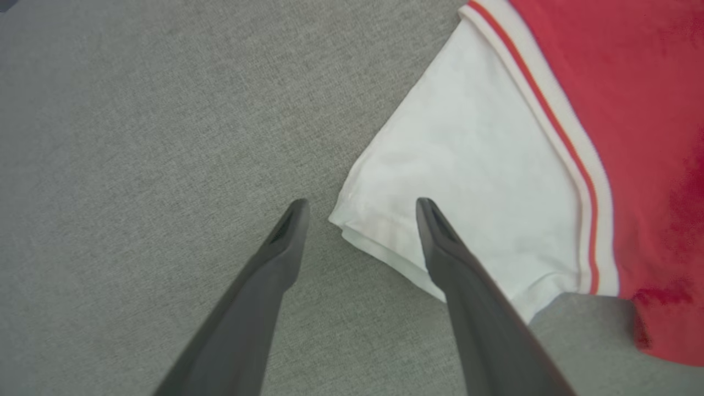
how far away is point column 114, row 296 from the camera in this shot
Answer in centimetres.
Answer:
15.4
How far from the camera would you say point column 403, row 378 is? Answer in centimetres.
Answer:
14.7
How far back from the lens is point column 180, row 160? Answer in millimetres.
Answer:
147
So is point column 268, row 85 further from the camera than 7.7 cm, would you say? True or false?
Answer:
True.
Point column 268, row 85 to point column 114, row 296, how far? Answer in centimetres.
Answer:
15.5
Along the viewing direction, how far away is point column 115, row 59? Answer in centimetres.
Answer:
15.0
